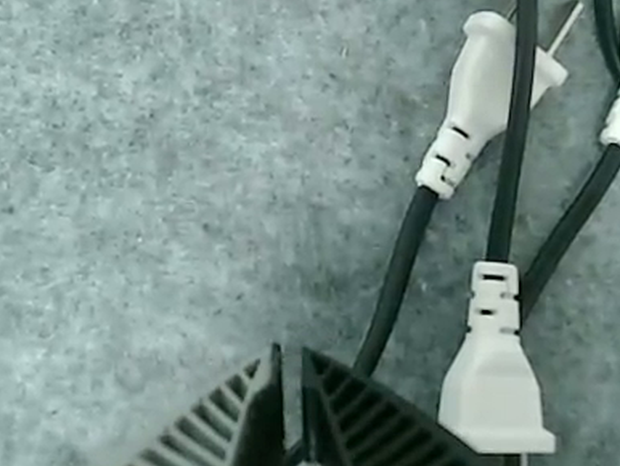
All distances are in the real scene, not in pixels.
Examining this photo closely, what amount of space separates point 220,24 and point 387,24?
3.2cm

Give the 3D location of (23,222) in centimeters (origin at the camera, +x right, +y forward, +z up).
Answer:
(-5.2, 13.7, 0.2)

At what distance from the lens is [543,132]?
13.8 centimetres

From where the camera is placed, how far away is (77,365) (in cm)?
13.4

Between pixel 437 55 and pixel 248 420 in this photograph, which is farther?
pixel 437 55

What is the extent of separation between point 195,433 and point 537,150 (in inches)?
3.25

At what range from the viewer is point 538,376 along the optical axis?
137mm

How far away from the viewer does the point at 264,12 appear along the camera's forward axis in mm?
142

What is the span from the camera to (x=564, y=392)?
137mm

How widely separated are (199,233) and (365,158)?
34 millimetres

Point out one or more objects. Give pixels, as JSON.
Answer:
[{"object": "black cord", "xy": [389, 293]}]

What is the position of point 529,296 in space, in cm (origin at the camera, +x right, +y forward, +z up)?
(4.1, 13.5, -1.2)

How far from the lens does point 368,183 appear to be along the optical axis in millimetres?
139

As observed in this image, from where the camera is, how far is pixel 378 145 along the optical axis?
5.51 inches

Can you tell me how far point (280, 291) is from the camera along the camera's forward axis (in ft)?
0.449

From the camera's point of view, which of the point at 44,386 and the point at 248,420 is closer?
the point at 248,420

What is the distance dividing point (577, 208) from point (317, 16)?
0.062 m
